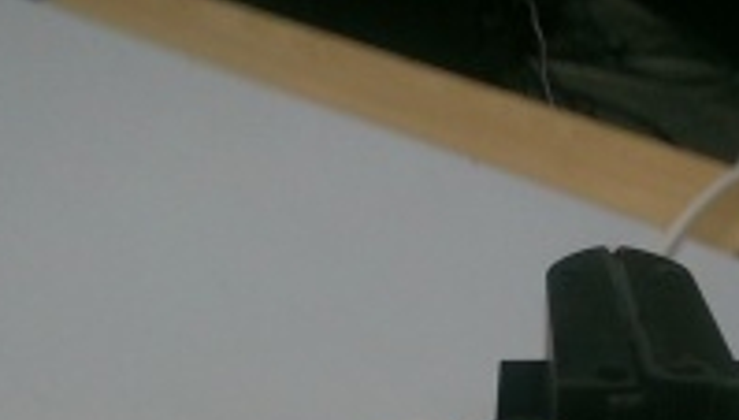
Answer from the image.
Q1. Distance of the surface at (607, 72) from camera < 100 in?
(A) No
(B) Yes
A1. (B)

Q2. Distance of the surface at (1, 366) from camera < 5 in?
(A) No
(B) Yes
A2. (A)

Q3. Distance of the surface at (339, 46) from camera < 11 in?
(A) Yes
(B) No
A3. (B)

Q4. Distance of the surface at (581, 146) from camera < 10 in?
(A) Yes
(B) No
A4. (B)

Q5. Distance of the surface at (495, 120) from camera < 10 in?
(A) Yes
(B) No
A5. (B)

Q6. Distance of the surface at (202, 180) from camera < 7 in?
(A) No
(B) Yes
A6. (A)

